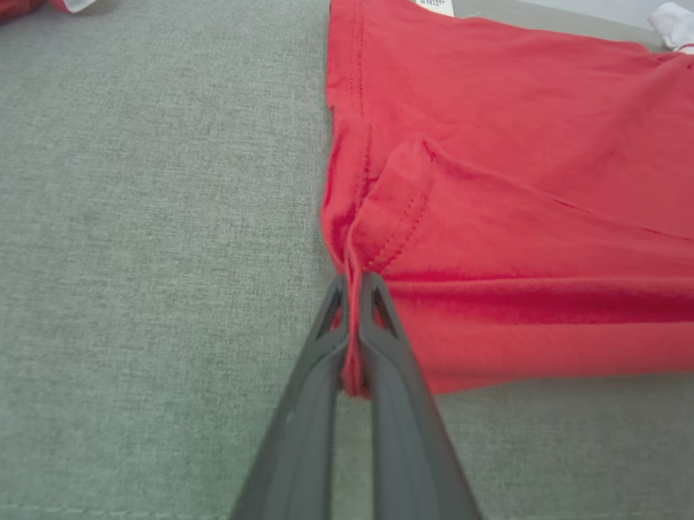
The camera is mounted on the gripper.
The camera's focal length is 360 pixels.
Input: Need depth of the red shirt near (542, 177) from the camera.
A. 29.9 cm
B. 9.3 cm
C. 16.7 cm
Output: C. 16.7 cm
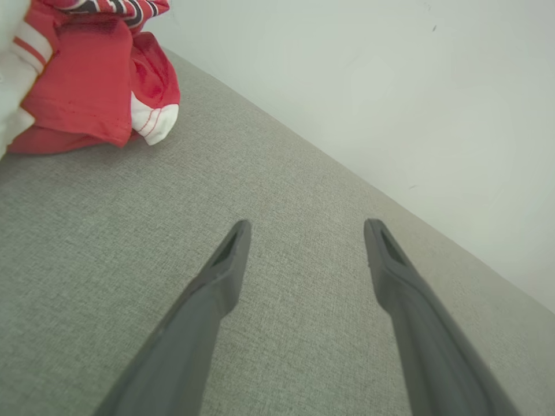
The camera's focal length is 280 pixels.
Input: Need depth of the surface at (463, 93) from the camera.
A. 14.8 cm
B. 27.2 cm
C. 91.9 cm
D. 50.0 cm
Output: D. 50.0 cm
